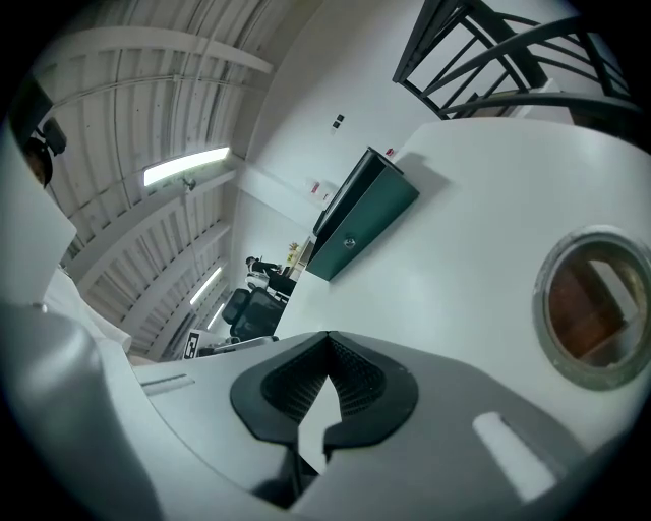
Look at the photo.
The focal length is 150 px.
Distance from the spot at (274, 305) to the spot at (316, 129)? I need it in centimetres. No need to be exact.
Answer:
The distance of the spot at (316, 129) from the spot at (274, 305) is about 250 cm.
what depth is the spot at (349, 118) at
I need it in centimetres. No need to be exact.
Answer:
The spot at (349, 118) lies at roughly 175 cm from the camera.
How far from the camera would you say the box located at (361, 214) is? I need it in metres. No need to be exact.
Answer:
The box located at (361, 214) appears at a camera distance of 0.20 m.
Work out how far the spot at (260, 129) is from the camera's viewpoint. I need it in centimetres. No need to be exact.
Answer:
In camera coordinates, the spot at (260, 129) has a depth of 207 cm.
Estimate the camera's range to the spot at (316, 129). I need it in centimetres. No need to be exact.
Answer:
The camera sees the spot at (316, 129) at a depth of 195 cm.
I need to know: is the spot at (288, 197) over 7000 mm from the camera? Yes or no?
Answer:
No.
